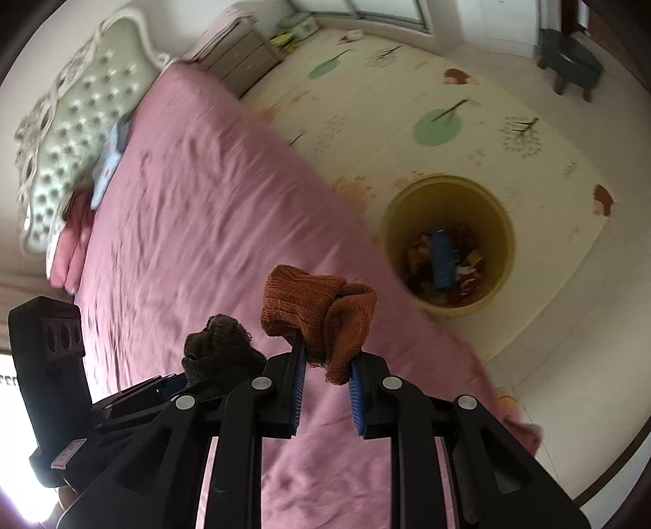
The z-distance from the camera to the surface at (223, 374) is 13.6 cm.
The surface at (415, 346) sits 22.0 cm from the camera.
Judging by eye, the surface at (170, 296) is 39.2 cm from the camera.
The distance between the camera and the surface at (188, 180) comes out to 42.0 cm.
